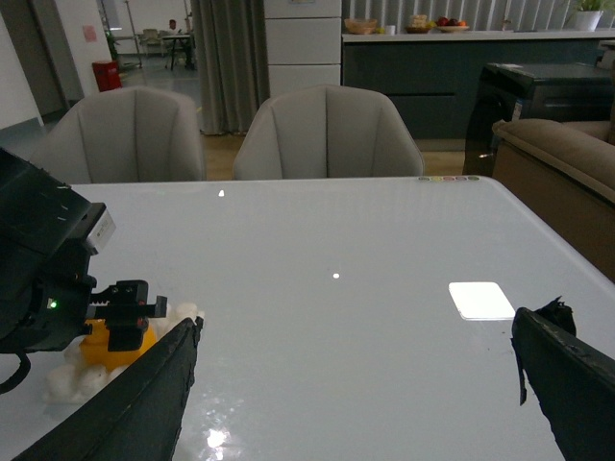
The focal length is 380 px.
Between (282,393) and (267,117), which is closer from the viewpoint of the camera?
(282,393)

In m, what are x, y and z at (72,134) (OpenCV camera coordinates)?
(-0.625, -0.267, 1.007)

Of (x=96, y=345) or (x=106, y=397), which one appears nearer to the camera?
(x=106, y=397)

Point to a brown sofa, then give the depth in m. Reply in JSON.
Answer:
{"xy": [567, 155], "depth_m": 1.173}

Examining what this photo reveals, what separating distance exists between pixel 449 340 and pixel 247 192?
0.518 m

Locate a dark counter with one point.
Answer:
[431,67]

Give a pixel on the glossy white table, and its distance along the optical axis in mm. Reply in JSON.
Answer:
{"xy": [385, 278], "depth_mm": 549}

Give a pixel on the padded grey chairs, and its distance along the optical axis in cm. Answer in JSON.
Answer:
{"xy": [327, 130], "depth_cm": 97.9}

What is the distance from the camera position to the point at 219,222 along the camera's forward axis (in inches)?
27.61

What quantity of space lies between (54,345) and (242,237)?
407 mm

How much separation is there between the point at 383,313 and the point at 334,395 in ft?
0.454

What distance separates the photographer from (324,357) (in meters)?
0.421

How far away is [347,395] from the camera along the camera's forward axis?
38.0 cm

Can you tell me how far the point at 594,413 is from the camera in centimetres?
7.4

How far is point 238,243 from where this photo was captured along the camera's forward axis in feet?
2.089

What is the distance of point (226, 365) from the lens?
16.21 inches

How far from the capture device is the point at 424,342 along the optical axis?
0.440 m

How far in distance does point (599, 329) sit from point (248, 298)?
0.434 metres

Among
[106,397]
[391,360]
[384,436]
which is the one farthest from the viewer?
[391,360]

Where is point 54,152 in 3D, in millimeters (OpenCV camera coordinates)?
(-664, -218, 992)

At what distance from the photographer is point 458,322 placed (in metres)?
0.469
